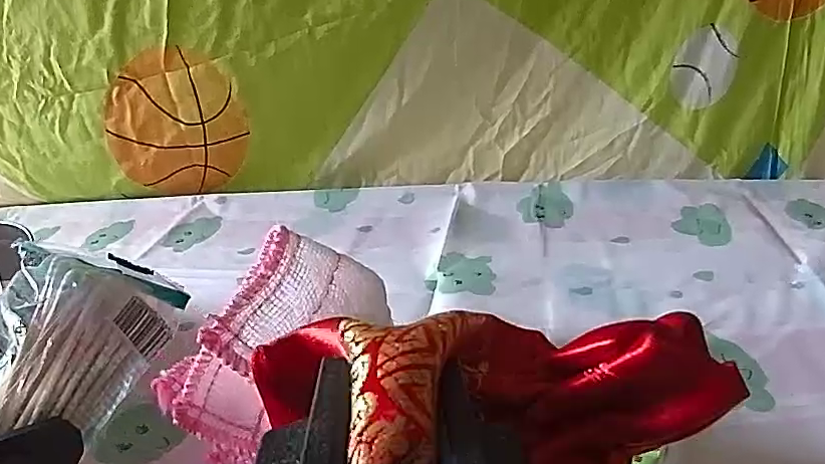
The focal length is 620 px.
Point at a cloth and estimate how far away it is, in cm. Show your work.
Pixel: (295, 284)
Edges: (184, 428), (348, 256)
Span in the image = √((348 − 184)² + (428 − 256)²) = 238 px
Real span ≈ 10.0 cm
Distance from the camera = focal length × real span / span in the image = 620 × 10.0 / 238 = 26.1 cm
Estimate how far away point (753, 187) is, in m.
0.440
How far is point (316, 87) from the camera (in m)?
0.502
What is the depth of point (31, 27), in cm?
50.3
